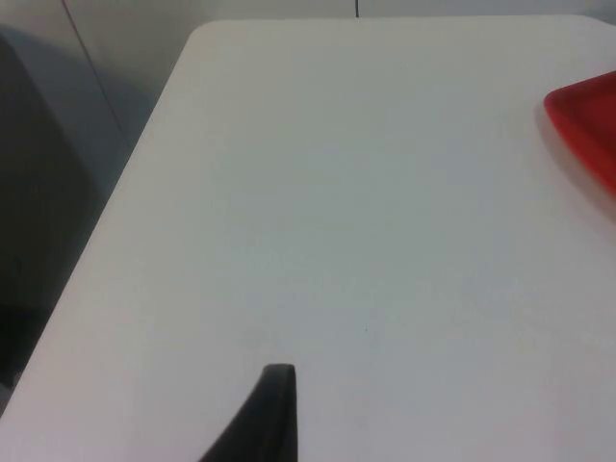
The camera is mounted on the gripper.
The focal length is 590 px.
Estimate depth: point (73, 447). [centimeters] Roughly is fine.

42

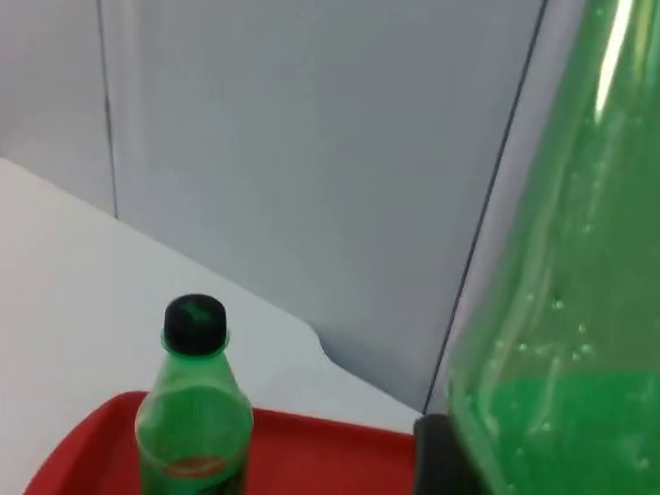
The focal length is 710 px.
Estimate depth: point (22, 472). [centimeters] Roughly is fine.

54

